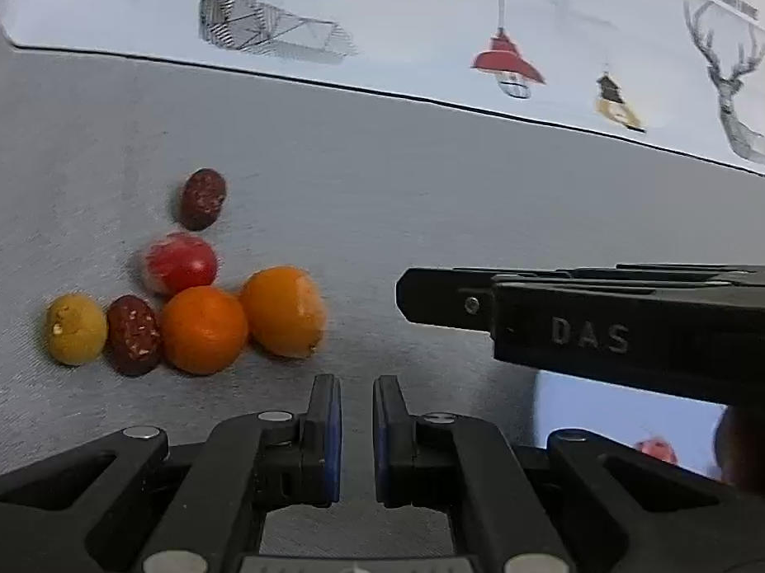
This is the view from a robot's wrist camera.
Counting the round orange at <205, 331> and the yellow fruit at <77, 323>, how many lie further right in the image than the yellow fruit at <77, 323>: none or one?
one
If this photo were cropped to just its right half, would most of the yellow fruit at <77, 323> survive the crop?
no
